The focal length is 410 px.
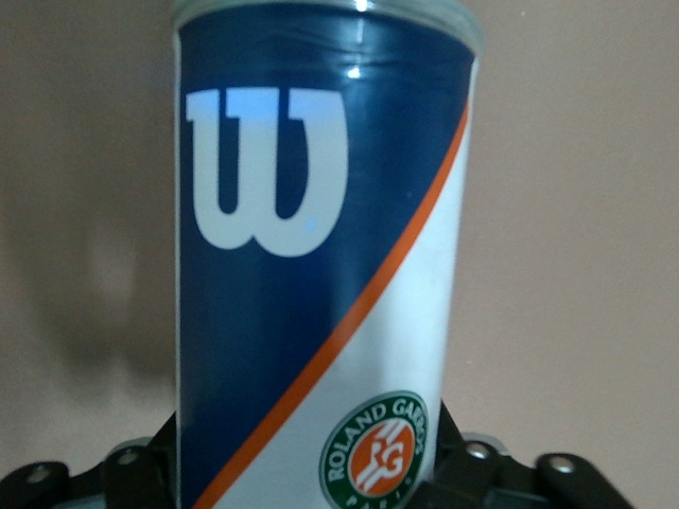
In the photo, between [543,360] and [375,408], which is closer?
[375,408]

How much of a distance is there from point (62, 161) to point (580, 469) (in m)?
0.196

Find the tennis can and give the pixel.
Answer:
(318, 265)

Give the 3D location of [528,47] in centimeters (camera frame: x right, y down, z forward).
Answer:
(8.1, -9.1, 17.7)

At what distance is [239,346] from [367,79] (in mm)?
59

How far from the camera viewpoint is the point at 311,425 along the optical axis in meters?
0.087

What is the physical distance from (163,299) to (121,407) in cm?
5.2

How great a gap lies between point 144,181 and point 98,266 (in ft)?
0.130

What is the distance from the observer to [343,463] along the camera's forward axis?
89 mm

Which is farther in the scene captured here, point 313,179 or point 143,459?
point 143,459

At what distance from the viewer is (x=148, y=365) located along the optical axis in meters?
0.176

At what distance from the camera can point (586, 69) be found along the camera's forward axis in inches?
7.24

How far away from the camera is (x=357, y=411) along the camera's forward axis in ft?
0.290

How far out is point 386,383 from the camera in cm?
9.0

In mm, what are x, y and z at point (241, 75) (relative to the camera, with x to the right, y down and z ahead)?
(-19, -35, 79)

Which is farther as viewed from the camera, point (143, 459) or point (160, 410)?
point (160, 410)

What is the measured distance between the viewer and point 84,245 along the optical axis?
0.163 m

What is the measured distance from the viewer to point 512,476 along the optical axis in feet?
0.344
